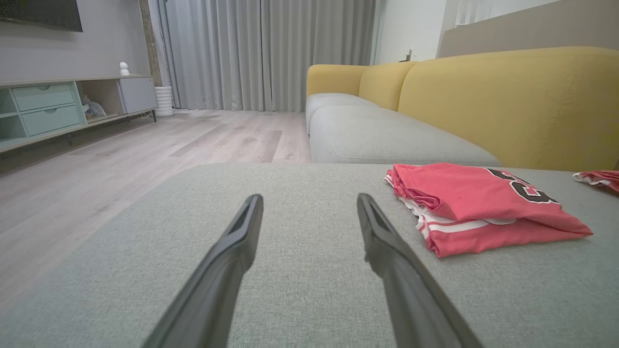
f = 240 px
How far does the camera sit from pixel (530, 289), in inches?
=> Approximately 8.3 in.
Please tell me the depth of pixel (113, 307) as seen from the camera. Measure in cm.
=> Somewhere near 19.3 cm.
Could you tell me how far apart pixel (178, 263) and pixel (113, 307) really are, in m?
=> Roughly 0.060 m in a straight line.
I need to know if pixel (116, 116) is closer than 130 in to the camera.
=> Yes.
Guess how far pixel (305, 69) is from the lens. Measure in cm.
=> Depth: 347.4 cm.
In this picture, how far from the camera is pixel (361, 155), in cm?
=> I'd say 68.7 cm.
